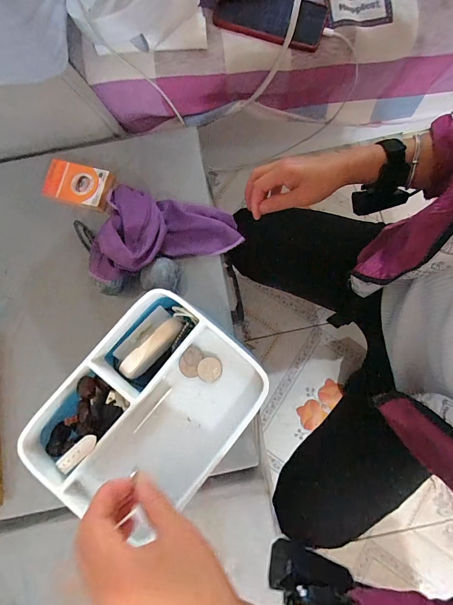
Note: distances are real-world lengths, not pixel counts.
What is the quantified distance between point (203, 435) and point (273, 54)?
1.743 ft

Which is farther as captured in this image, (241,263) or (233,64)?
(241,263)

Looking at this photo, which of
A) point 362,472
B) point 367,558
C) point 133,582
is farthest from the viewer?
point 367,558

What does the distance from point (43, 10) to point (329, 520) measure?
0.782m

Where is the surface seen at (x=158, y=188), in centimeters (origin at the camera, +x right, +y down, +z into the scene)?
(-10.3, -17.7, 49.1)

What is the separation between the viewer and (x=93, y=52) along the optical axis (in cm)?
44.6

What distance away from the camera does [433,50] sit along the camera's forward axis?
0.464 metres

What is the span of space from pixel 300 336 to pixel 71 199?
62.3 cm

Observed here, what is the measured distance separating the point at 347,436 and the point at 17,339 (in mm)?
542

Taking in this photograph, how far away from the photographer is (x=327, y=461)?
1.888ft

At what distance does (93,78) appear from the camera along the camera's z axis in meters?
0.476

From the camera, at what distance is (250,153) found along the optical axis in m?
0.801

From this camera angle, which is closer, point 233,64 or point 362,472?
point 233,64

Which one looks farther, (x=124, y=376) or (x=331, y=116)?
(x=331, y=116)

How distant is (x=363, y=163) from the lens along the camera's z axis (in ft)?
1.227

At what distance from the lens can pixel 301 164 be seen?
0.396 metres

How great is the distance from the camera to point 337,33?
0.445 meters

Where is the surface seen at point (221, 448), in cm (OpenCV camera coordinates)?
(-0.3, 13.3, 31.7)

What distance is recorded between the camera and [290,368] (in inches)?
33.71

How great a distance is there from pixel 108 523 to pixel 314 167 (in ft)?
1.323

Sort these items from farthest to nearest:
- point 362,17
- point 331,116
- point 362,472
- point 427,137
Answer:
point 331,116, point 362,472, point 362,17, point 427,137

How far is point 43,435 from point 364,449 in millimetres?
486

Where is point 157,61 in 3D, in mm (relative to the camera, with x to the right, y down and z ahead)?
(-101, -357, 453)
